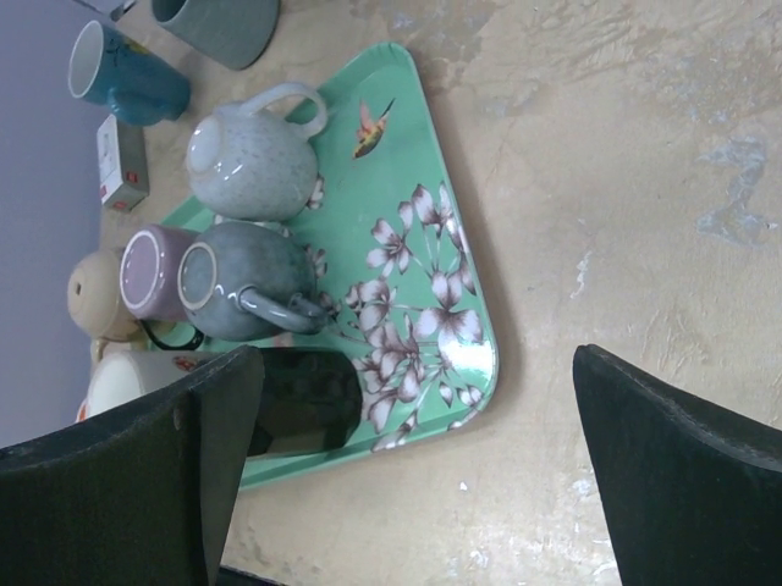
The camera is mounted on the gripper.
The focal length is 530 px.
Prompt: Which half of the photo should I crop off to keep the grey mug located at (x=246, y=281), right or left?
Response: right

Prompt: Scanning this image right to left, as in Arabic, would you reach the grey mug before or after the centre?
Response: after

